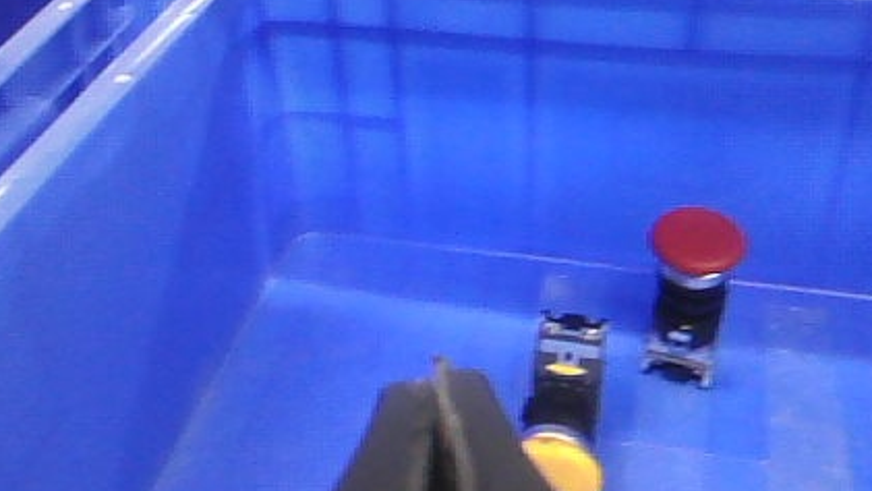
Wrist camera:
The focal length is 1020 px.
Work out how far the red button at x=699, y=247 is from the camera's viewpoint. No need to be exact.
42 cm
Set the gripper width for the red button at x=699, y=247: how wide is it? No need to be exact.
4 cm
